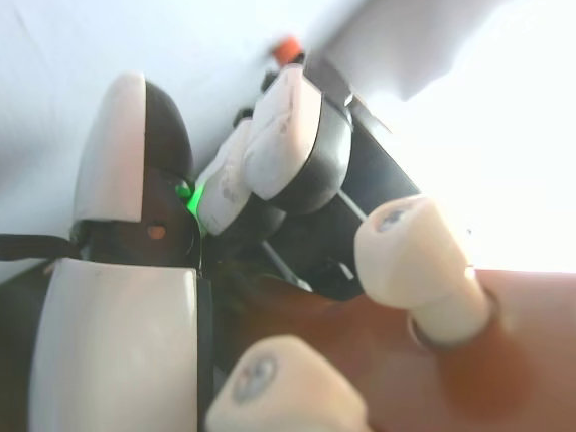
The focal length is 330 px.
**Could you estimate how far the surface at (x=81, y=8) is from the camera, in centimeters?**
Approximately 17.6 centimeters

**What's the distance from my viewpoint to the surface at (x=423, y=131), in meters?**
Approximately 0.435 meters

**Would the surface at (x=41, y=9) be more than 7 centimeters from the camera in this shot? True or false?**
True

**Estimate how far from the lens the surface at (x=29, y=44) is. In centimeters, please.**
Approximately 17.7 centimeters

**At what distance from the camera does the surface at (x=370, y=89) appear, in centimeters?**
Approximately 44.7 centimeters

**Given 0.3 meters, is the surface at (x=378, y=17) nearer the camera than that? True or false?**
False

